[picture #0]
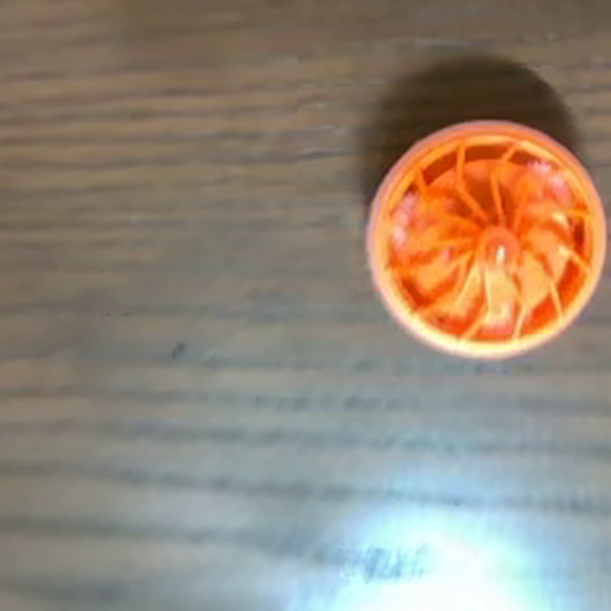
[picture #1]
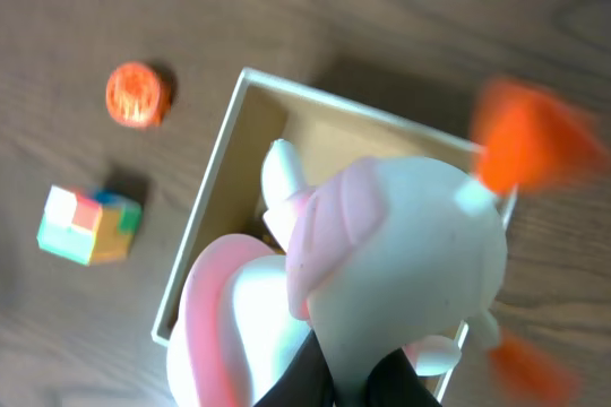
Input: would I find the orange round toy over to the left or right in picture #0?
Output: right
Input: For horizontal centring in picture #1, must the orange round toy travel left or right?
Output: right
